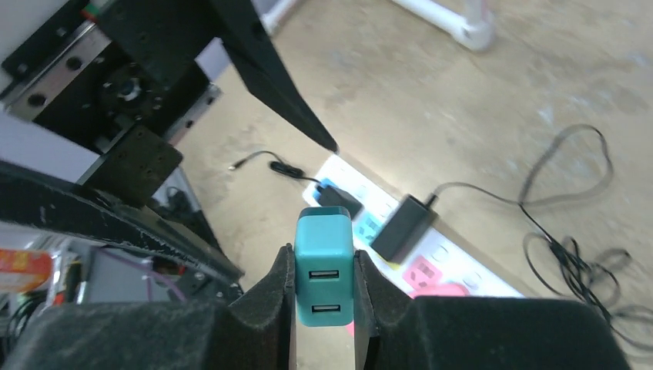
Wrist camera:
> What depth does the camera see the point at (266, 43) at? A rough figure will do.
~167 millimetres
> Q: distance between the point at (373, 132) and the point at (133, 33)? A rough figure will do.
~382 millimetres
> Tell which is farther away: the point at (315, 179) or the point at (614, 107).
the point at (315, 179)
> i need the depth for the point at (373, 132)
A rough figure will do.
~489 millimetres
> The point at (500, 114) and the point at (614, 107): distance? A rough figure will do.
~112 millimetres
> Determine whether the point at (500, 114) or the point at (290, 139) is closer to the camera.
the point at (500, 114)
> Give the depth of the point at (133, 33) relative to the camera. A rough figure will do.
~133 millimetres
